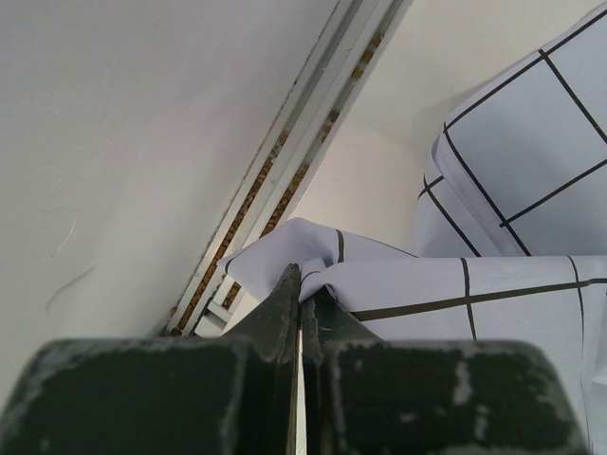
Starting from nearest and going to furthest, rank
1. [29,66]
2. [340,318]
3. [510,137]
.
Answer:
[340,318] < [29,66] < [510,137]

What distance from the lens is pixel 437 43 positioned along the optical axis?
10.53 inches

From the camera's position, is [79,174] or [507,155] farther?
[507,155]

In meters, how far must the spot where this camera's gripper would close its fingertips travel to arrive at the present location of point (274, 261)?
0.025

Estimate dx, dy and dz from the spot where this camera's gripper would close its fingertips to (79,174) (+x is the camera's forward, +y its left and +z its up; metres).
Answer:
(0.035, 0.112, 0.045)

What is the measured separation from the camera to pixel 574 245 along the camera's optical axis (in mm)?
258

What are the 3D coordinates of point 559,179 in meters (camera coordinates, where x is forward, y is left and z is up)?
(0.257, -0.178, 0.034)

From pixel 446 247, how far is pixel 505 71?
13.2cm

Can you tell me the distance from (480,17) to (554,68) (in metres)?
0.062

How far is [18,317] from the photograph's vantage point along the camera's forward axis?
0.205 metres

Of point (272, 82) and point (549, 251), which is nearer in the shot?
point (549, 251)

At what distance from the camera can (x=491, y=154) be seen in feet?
0.873

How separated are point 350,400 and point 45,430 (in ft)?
0.082

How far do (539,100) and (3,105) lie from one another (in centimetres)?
30.3

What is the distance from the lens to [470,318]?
0.192 m

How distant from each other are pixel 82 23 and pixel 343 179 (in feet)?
0.645

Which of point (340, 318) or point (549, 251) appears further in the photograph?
point (549, 251)

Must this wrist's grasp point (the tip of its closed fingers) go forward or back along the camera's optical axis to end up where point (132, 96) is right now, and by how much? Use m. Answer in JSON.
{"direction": "forward", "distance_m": 0.036}

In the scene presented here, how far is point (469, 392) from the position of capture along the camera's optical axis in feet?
0.103

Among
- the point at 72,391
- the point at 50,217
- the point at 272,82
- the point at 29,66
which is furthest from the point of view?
the point at 272,82

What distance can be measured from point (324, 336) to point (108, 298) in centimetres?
25.1

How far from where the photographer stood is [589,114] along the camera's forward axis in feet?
0.815

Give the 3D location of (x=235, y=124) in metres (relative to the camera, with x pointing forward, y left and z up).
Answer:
(0.294, 0.056, 0.083)

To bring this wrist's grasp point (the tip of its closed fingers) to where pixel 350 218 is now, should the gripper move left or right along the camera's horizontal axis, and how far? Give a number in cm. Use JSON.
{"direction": "right", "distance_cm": 3.8}

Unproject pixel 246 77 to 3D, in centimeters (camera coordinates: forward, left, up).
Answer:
(26.7, 4.4, 11.0)

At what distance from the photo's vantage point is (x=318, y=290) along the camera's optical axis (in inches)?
4.42

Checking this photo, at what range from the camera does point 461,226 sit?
0.276 meters
